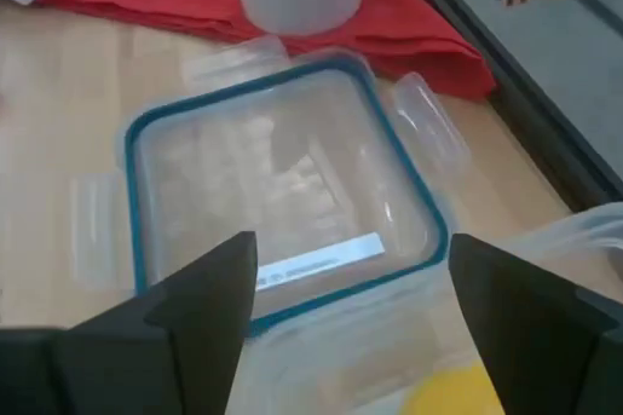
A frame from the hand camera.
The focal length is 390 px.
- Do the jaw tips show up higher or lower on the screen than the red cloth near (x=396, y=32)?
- lower
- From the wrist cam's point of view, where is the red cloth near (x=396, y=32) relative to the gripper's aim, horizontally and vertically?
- 4.4 centimetres to the right, then 6.7 centimetres up
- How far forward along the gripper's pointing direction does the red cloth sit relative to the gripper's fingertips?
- 19.6 centimetres
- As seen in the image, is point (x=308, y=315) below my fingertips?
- yes
